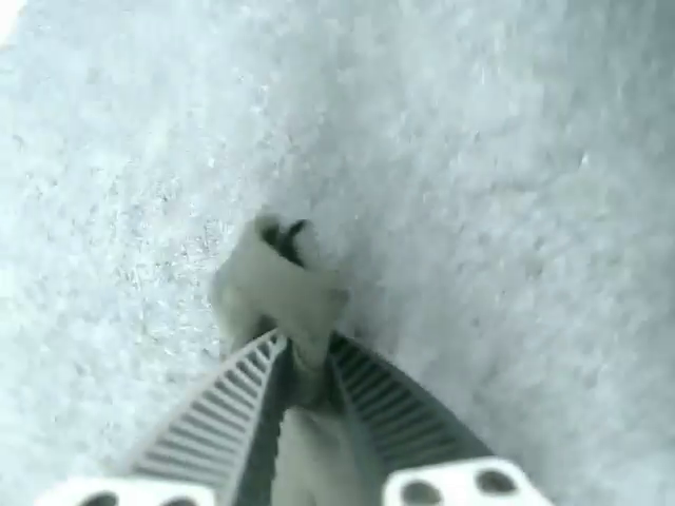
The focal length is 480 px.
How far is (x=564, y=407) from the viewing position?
26.2 cm

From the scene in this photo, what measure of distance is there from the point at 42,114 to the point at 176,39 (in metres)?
0.090

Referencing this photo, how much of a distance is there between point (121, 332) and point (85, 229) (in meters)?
0.064

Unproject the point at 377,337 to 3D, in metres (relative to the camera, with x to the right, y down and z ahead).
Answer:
(0.028, 0.049, 0.269)

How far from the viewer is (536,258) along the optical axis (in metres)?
0.252

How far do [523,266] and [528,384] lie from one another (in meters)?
0.066

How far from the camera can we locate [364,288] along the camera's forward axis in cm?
26.6

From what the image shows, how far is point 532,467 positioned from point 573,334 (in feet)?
0.259

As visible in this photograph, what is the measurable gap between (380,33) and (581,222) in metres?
0.141

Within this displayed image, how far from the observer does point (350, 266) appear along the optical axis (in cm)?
26.6

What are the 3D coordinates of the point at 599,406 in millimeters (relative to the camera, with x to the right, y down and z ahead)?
(147, 84, 259)

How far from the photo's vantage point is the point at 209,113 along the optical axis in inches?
10.32

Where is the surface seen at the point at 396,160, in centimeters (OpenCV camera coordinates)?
(3.7, -4.7, 25.4)

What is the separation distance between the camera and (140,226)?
276 millimetres

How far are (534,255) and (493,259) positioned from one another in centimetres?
2.1

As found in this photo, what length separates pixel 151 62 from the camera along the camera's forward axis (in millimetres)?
262

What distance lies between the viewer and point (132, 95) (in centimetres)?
26.5

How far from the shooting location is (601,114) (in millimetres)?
237
